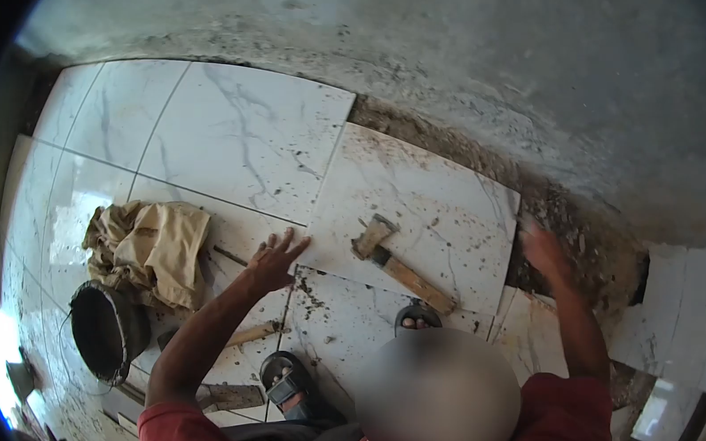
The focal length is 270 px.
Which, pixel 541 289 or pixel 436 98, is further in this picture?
pixel 541 289

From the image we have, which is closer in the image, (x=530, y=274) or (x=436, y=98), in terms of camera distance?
(x=436, y=98)

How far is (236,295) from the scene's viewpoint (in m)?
0.382

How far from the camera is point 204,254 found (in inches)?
21.61

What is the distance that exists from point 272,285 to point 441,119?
20.98 inches

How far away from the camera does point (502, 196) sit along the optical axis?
642 millimetres

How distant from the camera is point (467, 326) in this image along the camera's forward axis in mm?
596

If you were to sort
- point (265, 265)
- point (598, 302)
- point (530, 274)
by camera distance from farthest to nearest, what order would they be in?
1. point (598, 302)
2. point (530, 274)
3. point (265, 265)

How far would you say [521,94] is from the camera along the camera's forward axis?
1.224 ft

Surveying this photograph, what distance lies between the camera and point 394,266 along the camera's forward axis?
1.812ft

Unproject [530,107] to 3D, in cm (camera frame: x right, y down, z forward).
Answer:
(31.6, -21.7, 39.2)

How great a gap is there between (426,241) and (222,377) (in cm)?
59.3

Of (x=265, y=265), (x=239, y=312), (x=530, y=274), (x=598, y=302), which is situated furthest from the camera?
(x=598, y=302)

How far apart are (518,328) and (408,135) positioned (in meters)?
0.600

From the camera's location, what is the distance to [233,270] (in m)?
0.566

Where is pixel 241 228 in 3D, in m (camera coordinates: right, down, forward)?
(-0.247, 0.015, 0.568)

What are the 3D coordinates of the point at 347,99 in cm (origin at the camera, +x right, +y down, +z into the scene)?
(-1.8, -29.6, 62.3)

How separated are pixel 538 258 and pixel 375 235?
0.342 metres

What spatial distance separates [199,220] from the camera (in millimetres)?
512

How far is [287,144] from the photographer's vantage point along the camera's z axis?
23.62 inches

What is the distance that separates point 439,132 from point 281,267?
0.498 metres

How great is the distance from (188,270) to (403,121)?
599mm
